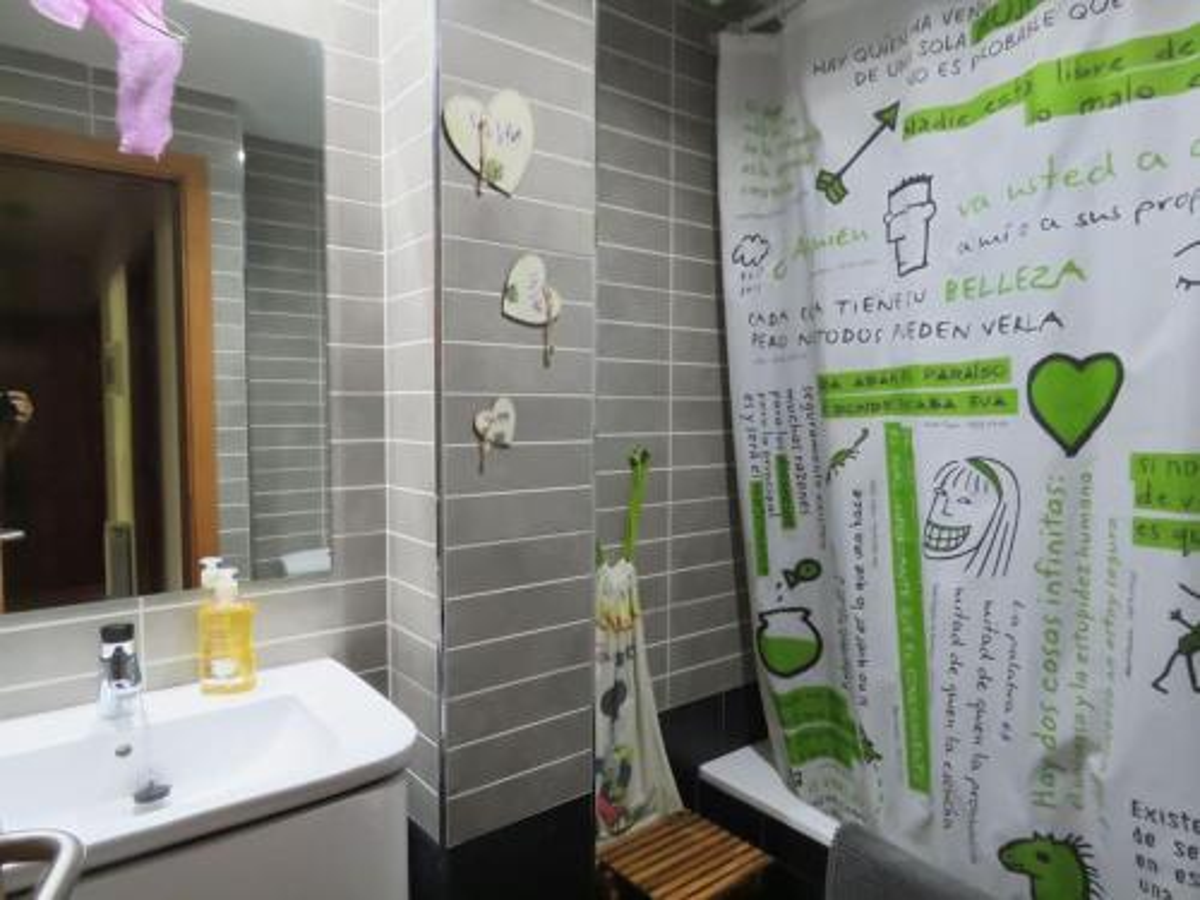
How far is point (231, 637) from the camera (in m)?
1.120
